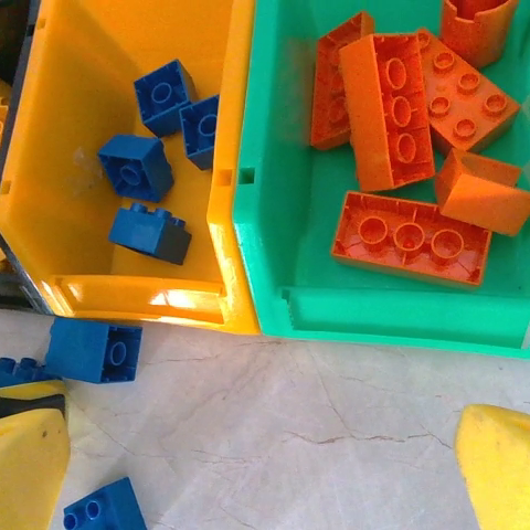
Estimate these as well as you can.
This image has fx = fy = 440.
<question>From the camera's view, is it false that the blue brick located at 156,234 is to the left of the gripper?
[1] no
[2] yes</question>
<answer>[1] no</answer>
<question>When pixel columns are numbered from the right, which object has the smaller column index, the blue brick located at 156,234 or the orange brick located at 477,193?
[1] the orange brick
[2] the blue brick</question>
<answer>[1] the orange brick</answer>
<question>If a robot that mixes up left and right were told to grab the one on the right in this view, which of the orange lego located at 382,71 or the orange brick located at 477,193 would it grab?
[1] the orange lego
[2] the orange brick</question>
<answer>[1] the orange lego</answer>
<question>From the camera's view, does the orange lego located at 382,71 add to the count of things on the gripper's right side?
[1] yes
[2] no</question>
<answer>[1] yes</answer>
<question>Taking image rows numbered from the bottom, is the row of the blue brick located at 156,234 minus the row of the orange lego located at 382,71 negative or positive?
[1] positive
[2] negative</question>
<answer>[2] negative</answer>
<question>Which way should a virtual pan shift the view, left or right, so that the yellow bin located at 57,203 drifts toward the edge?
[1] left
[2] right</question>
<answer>[2] right</answer>
